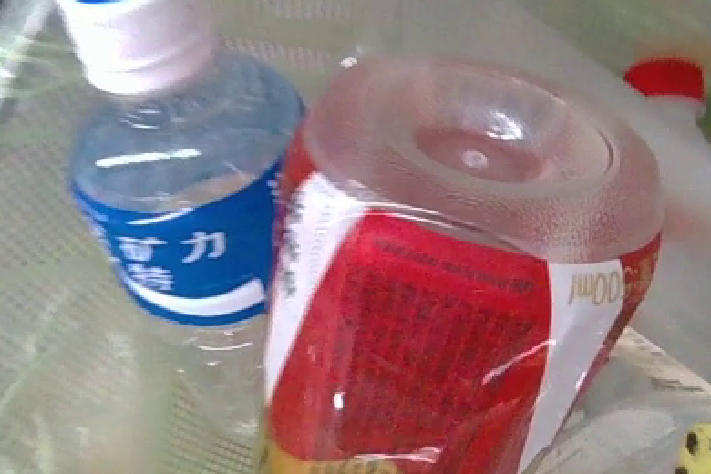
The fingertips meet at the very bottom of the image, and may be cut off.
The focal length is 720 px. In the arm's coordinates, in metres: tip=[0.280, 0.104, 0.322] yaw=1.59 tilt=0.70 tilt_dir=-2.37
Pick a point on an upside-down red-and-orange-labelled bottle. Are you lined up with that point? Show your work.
Upside-down red-and-orange-labelled bottle: at (462, 360)
Going straight down, the gripper lands at: (429, 397)
Error right in the picture ≈ 0.006 m
Error up in the picture ≈ 0.007 m
Picture right, in the arm's axes = (cos(yaw), sin(yaw)) = (cos(1.59), sin(1.59)) = (-0.019, 1.000)
Picture up, in the arm's axes = (-sin(yaw), cos(yaw)) = (-1.000, -0.019)
Move = error right · picture right + error up · picture up = 0.006 · (-0.019, 1.000) + 0.007 · (-1.000, -0.019) = (-0.007, 0.006) m
New position = tip + move = (0.280, 0.104) + (-0.007, 0.006) = (0.273, 0.110) m
Length of the move = √((-0.007)² + 0.006²) = 0.009 m
Lined up (within 0.02 m)? 0.009 < 0.02, so yes
